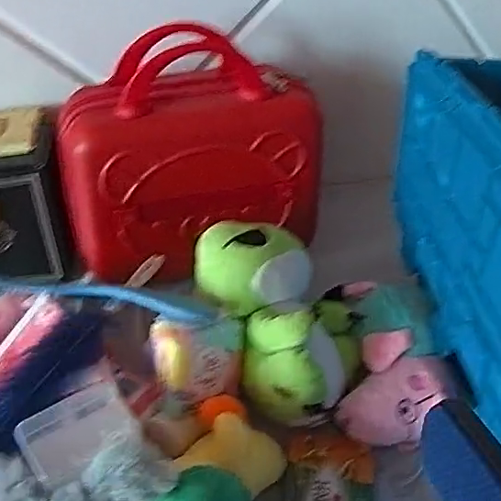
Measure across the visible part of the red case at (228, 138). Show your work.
True span ≈ 29.1 cm
Endpoints: (62, 178), (320, 117)
Span in pixels = √((320 - 62)² + (178 - 117)²) = 265 px
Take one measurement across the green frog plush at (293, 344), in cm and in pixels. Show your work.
True span ≈ 19.9 cm
Endpoints: (240, 222), (325, 417)
Span in pixels = √((325 - 240)² + (417 - 222)²) = 213 px
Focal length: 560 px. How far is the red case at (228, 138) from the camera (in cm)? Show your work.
Depth = focal length · true span / span in pixels = 560 · 29.1 / 265 = 61.5 cm
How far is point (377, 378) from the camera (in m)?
0.509
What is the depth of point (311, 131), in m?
0.604
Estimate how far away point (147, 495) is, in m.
0.363
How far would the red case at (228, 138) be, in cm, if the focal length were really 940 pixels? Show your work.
Depth = focal length · true span / span in pixels = 940 · 29.1 / 265 = 103.2 cm
